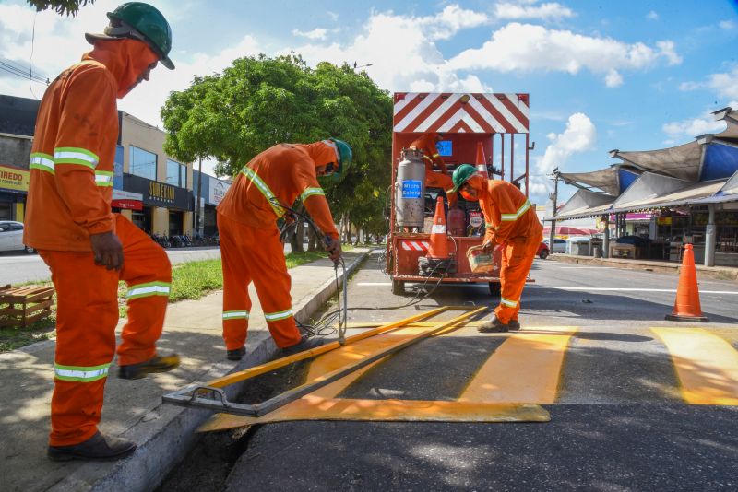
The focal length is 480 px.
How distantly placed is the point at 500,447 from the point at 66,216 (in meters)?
2.18

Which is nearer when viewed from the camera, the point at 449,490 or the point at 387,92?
the point at 449,490

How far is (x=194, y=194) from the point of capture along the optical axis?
130 ft

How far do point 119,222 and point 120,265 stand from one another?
0.50 meters

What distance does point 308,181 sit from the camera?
3354 mm

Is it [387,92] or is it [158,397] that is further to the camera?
[387,92]

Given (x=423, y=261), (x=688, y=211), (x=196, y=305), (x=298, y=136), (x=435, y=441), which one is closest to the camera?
(x=435, y=441)

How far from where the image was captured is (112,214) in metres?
2.22

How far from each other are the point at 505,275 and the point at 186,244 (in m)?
30.9

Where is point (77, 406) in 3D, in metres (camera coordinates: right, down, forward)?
(-1.16, 0.64, 1.92)

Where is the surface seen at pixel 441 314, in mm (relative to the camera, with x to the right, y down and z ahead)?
(911, 864, 6039)

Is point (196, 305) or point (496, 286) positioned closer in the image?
point (196, 305)

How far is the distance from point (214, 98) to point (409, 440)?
16190mm

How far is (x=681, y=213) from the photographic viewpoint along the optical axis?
73.8 ft

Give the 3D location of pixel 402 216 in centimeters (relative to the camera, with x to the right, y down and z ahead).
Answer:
(54, -47, 769)

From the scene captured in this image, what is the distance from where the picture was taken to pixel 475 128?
7.99 meters

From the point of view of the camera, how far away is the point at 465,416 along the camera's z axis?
2.64 meters

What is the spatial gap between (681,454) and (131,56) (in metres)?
3.14

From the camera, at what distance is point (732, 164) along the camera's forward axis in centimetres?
1736

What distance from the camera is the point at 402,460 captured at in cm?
219

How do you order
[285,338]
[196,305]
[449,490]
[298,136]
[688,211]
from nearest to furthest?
[449,490]
[285,338]
[196,305]
[298,136]
[688,211]

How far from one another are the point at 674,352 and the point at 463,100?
5.33 m

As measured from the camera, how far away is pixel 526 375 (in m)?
3.39
